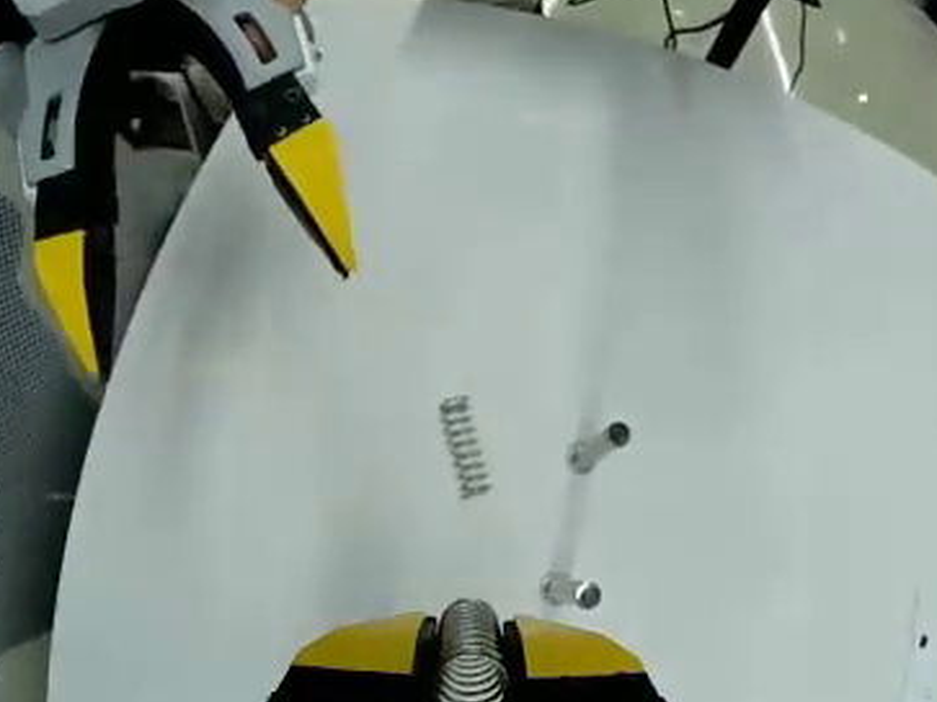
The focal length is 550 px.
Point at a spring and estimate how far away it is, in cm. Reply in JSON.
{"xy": [463, 437], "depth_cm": 28.7}
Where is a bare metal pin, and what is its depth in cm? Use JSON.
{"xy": [610, 437], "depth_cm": 23.5}
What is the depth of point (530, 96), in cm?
37.3
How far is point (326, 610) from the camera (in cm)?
25.4
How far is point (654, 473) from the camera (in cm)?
28.9
